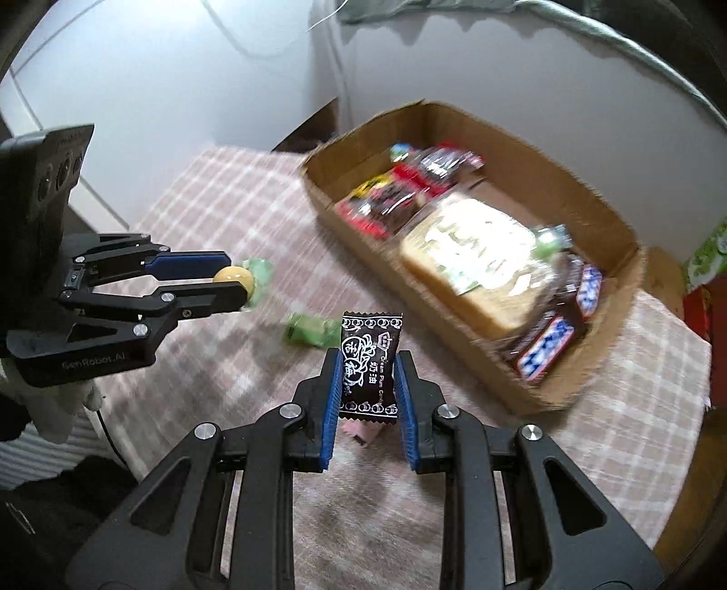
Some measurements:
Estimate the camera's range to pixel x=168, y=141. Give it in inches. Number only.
13.4
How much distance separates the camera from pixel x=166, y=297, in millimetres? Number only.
111
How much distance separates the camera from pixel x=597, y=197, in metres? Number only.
0.159
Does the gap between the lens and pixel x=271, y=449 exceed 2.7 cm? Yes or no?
yes
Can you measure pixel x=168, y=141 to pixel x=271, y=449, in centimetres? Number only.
50.7
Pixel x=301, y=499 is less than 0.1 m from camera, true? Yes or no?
no
